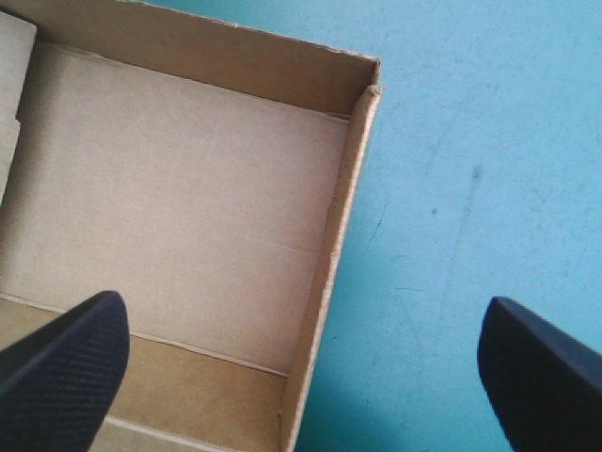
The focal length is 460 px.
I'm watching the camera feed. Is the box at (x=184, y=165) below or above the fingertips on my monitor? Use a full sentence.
The box at (x=184, y=165) appears above the fingertips in the camera image.
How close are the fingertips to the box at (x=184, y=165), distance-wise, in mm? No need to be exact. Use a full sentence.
The gap from the gripper tips to the box is around 220 millimetres.
